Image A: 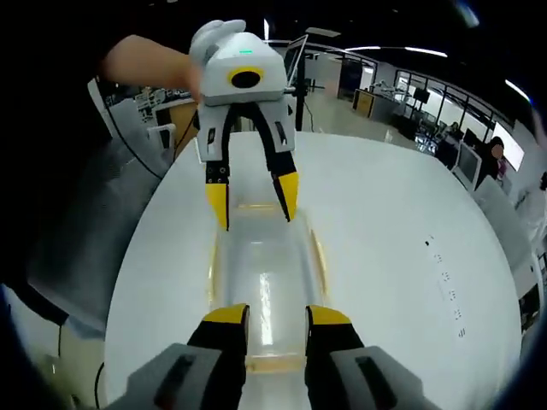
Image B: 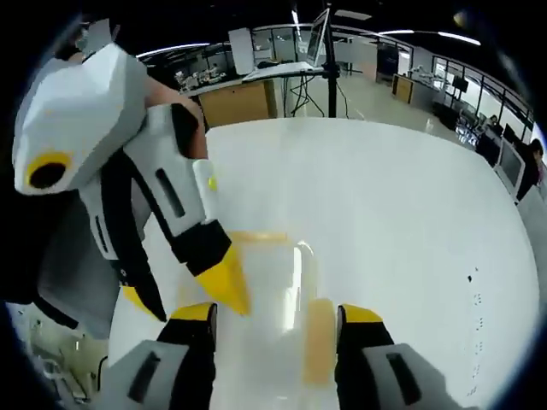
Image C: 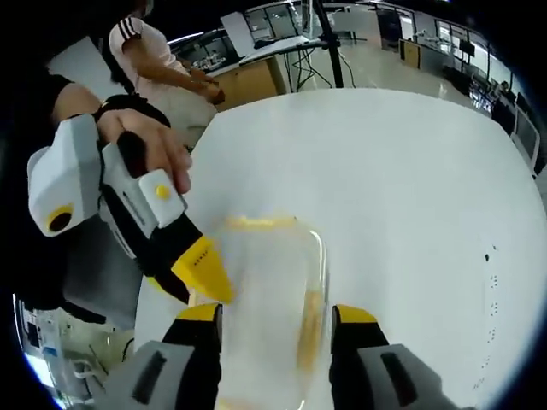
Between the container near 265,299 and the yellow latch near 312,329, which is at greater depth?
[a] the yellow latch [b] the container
b
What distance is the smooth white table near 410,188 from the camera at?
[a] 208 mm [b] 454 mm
a
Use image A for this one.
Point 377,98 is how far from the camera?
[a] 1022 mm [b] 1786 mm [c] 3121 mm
c
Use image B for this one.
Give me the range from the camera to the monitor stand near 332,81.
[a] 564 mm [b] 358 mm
a
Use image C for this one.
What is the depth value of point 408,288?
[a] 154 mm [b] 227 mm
a
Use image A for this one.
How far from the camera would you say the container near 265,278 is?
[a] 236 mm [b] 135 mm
a
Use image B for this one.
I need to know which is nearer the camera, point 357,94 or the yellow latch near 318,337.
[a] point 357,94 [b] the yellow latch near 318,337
b
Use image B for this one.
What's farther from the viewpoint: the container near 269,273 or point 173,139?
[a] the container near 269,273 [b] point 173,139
a
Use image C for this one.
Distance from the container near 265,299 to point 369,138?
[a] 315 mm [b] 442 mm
a
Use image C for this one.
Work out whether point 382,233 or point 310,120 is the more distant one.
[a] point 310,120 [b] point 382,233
a
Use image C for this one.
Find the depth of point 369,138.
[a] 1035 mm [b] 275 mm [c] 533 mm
b
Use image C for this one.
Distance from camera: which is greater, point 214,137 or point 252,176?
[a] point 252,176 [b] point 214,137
b
